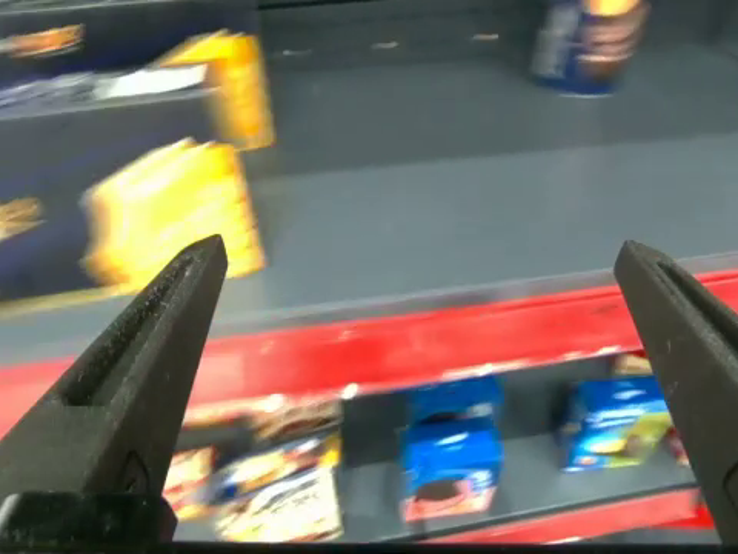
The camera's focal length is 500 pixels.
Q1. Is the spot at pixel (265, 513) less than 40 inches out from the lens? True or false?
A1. true

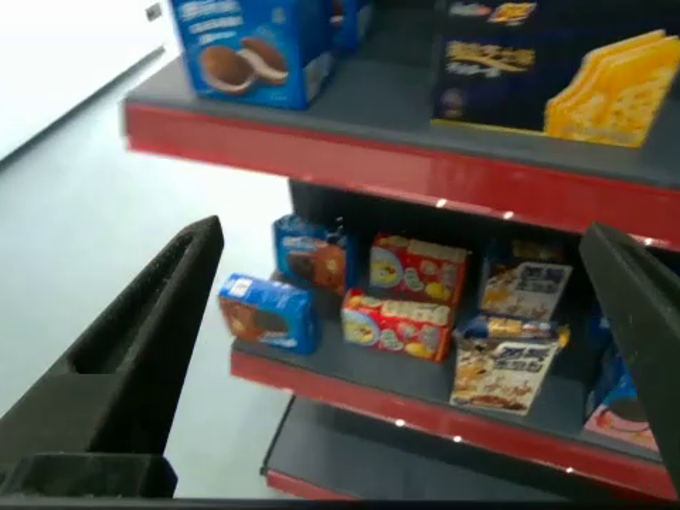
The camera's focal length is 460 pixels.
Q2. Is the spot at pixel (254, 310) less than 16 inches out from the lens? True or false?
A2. false

